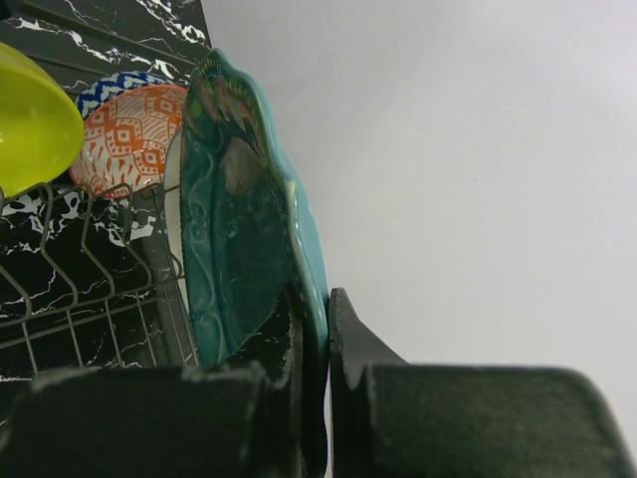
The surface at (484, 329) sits 42 cm from the camera.
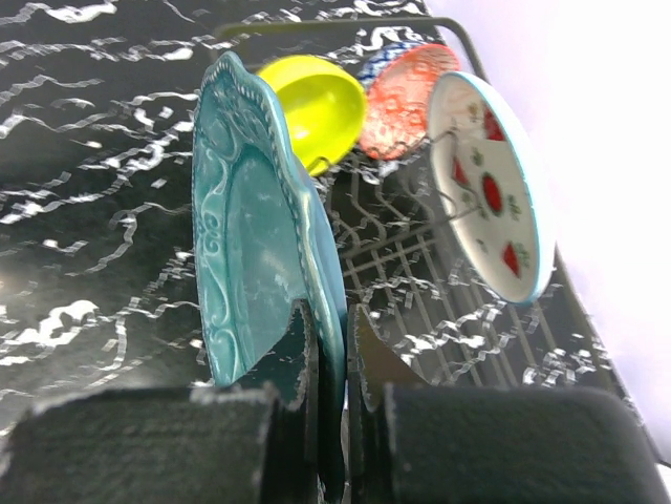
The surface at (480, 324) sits 47 cm from the camera.
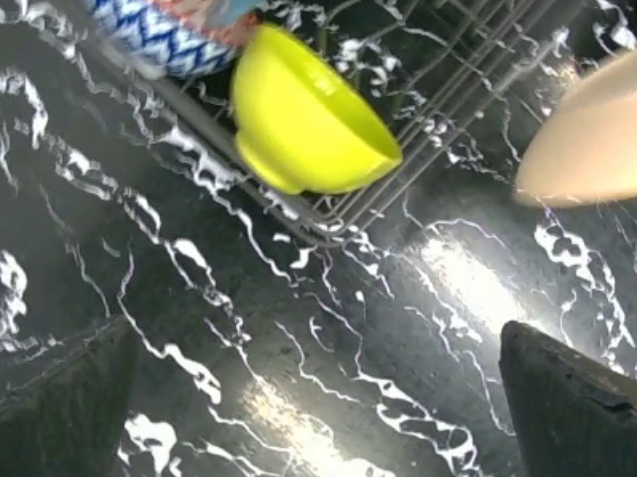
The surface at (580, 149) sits 24 cm from the camera.
